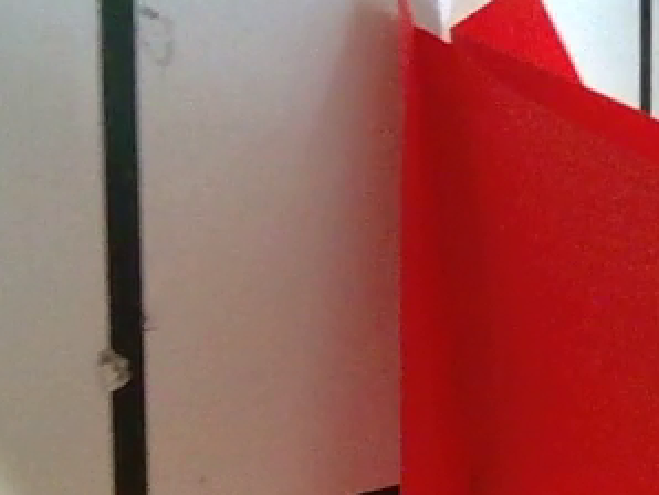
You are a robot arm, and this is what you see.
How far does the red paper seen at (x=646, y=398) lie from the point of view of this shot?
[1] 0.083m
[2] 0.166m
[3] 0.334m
[1] 0.083m

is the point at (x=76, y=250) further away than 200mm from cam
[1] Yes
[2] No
[2] No

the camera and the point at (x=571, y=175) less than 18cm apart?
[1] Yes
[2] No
[1] Yes

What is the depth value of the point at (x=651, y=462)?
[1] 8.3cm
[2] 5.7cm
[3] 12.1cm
[1] 8.3cm

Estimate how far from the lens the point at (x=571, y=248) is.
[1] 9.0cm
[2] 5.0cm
[1] 9.0cm

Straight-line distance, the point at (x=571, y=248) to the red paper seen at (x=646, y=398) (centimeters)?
1.8cm

